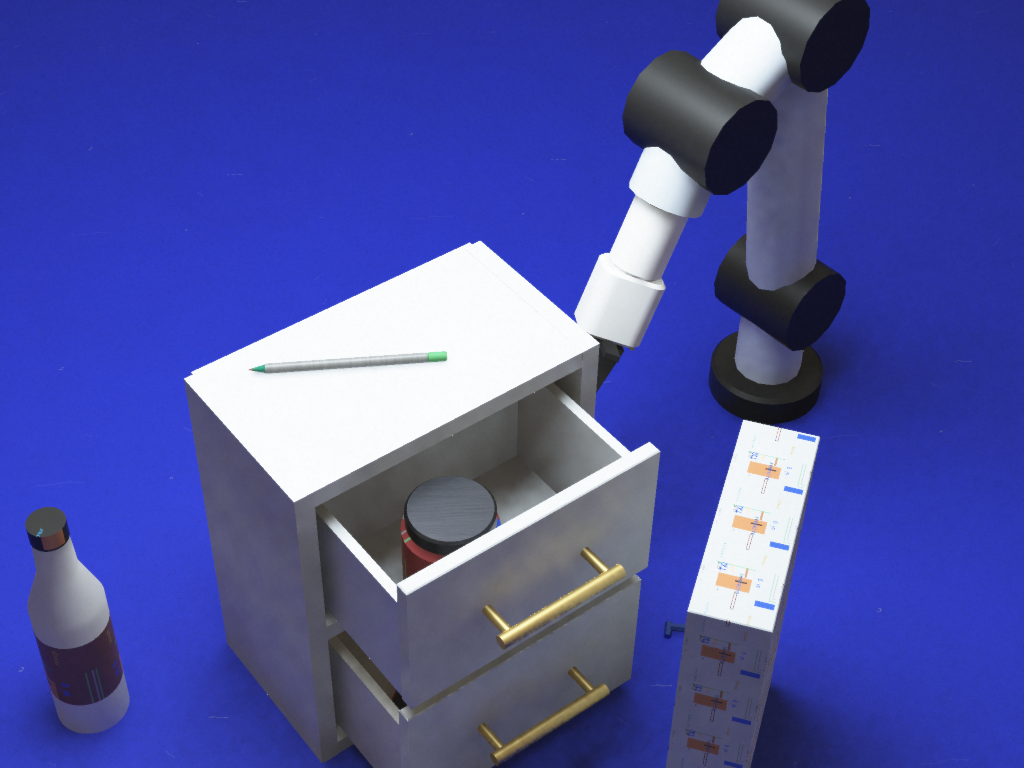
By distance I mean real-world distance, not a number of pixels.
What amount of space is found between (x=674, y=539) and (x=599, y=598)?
0.256m

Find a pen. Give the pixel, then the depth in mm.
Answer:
(351, 362), 1270 mm

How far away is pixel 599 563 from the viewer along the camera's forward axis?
1.246 m

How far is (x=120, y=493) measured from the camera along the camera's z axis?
160.9 cm

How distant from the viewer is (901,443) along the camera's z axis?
1.673 metres

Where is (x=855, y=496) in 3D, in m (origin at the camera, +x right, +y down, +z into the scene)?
(0.326, 0.107, 1.621)

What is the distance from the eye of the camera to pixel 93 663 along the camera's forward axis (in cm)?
135.9

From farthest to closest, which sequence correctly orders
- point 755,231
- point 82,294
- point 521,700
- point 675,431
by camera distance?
point 82,294, point 675,431, point 755,231, point 521,700

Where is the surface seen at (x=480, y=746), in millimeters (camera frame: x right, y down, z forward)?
(-25, 286, 1345)

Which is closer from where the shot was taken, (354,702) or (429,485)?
(429,485)

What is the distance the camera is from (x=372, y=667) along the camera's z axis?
144.6 cm

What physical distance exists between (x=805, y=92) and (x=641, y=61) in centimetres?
75.6

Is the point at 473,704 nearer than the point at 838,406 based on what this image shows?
Yes

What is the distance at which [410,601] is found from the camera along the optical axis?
1.152 metres

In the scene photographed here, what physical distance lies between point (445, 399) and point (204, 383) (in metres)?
0.179

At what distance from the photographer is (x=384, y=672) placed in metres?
1.255

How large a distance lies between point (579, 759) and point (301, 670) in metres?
0.246

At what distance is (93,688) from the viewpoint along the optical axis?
1.378 metres
